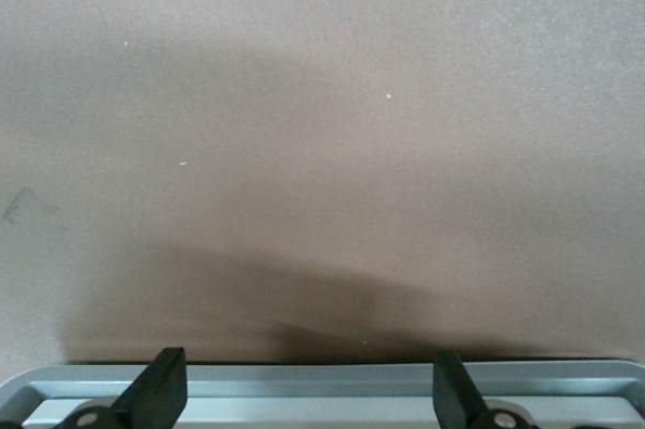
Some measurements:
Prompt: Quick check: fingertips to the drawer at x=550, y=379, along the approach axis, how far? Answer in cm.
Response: 0.6 centimeters

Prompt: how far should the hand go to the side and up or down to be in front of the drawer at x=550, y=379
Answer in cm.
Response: 9.8 centimeters to the right, 0.6 centimeters down

